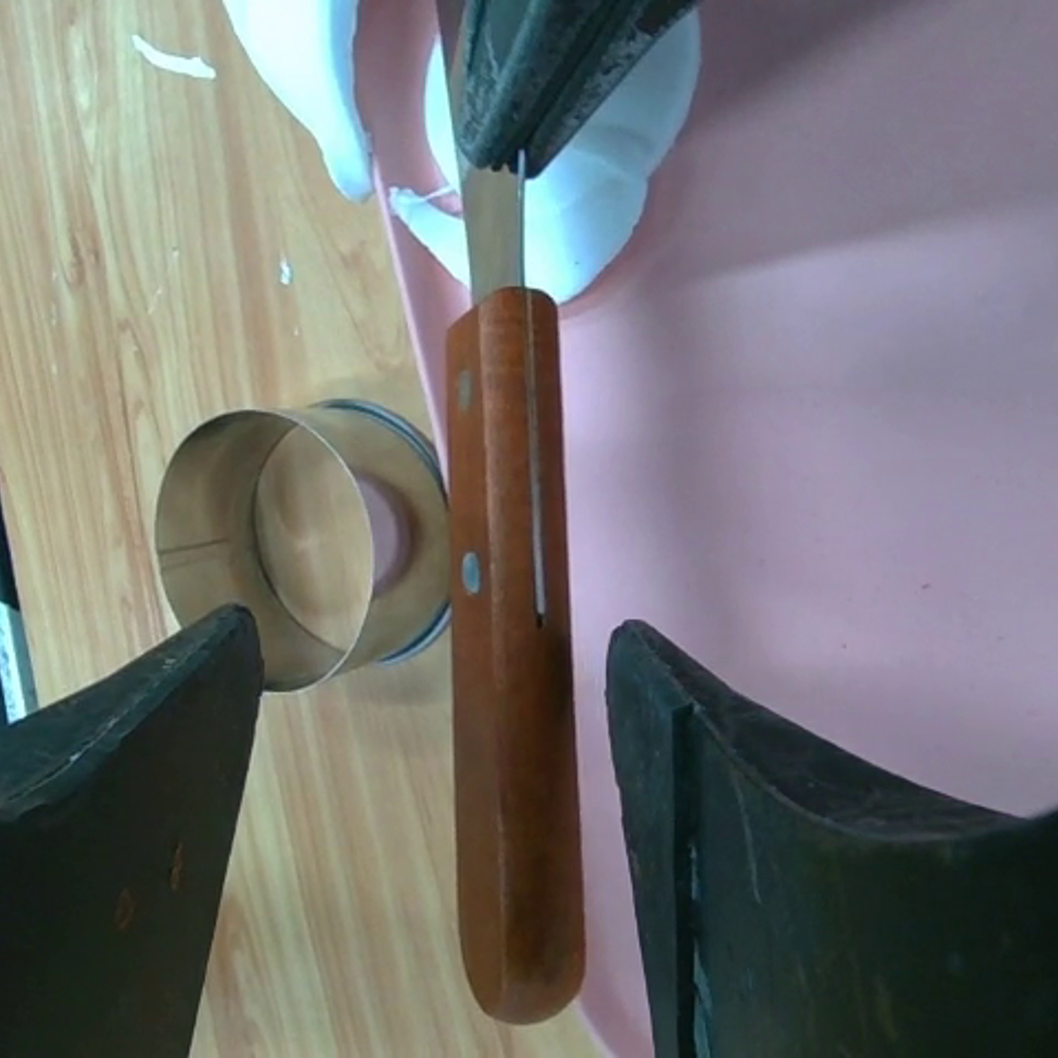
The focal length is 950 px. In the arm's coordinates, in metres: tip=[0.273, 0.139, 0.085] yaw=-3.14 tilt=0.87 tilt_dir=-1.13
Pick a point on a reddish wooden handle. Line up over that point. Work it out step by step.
Reddish wooden handle: at (512, 649)
Going straight down, the gripper lands at: (455, 626)
Offset right in the picture ≈ 0.014 m
Offset up in the picture ≈ -0.001 m
Picture right, in the arm's axes = (cos(yaw), sin(yaw)) = (cos(-3.14), sin(-3.14)) = (-1.000, -0.002)
Picture up, in the arm's axes = (-sin(yaw), cos(yaw)) = (0.002, -1.000)
Move = offset right × picture right + offset up × picture up = 0.014 × (-1.000, -0.002) + (-0.001) × (0.002, -1.000) = (-0.014, 0.001) m
Goal = tip + move = (0.273, 0.139) + (-0.014, 0.001) = (0.259, 0.140) m
Length of the move = √((-0.014)² + 0.001²) = 0.014 m
Already lined up (within 0.02 m)? 0.014 < 0.02, so yes
